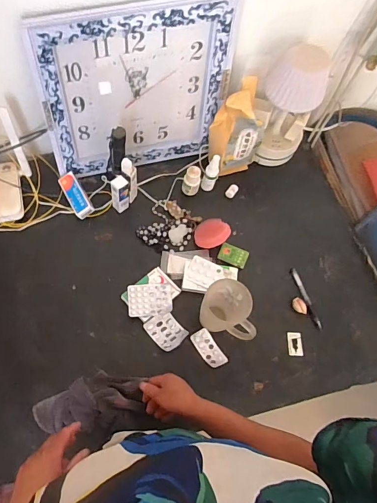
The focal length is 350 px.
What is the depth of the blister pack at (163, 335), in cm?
69.2
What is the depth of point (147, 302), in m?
0.697
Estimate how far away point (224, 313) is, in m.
0.617
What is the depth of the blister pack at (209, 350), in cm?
68.3
